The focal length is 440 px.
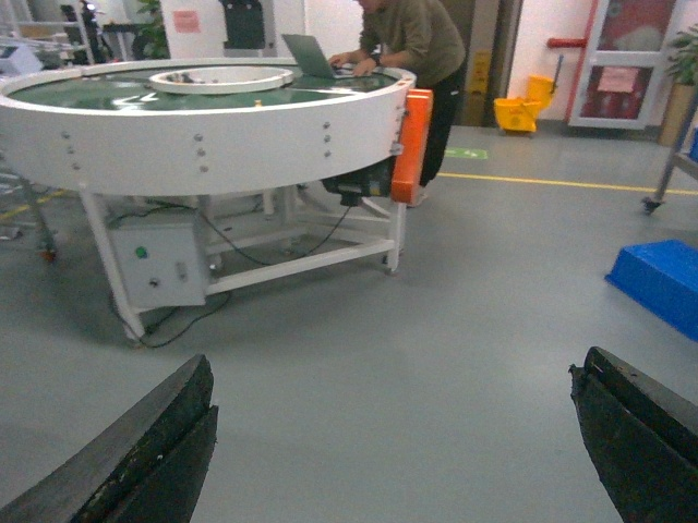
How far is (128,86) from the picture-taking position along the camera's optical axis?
6.130ft

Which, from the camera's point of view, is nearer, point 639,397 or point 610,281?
point 639,397

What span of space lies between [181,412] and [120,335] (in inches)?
72.14

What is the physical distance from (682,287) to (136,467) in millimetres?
2097

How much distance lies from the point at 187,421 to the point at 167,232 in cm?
146.8

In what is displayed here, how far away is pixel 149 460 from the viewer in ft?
0.252

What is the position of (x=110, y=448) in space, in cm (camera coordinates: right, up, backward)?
(-4.1, -2.9, -7.2)

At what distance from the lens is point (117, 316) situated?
1.780 m

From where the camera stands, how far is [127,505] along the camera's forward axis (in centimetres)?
7.2

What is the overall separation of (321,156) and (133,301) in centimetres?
82.4

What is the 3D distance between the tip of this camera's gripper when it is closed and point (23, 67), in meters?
2.910

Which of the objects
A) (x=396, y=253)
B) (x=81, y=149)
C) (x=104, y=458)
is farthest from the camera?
(x=396, y=253)

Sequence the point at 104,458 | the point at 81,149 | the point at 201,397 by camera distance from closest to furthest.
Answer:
the point at 104,458, the point at 201,397, the point at 81,149

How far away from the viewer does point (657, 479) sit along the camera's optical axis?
7.4 cm

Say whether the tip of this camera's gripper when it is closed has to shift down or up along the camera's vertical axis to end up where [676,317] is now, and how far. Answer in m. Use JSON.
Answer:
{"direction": "down", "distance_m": 0.165}

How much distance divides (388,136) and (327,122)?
11.81 inches

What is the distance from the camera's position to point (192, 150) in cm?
124.4

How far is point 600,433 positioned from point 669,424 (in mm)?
13

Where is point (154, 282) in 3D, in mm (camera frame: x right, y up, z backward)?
(-702, -41, -1503)

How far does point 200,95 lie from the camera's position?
5.576 ft

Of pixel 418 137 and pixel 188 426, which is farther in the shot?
pixel 418 137

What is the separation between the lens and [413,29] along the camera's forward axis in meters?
2.202

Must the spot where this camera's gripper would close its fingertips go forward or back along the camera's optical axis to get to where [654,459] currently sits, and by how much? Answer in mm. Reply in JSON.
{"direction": "back", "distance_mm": 26}

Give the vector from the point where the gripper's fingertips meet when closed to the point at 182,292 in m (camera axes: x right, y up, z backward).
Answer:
(-0.627, -0.054, -1.437)

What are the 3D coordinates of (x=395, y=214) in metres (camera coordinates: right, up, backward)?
(0.149, 0.242, -1.892)

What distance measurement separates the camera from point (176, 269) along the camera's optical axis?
4.890ft

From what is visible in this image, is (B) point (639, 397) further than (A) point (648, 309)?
No
